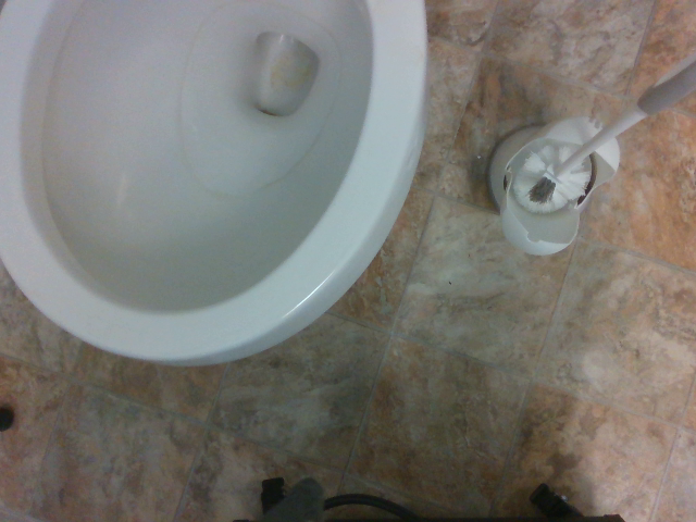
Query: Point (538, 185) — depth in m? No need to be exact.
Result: Depth: 0.78 m.
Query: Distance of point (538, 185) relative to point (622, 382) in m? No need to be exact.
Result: Roughly 0.30 m.
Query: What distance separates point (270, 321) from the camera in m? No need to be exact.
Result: Its depth is about 0.51 m.
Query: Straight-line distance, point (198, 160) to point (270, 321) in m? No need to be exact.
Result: Looks like 0.27 m.
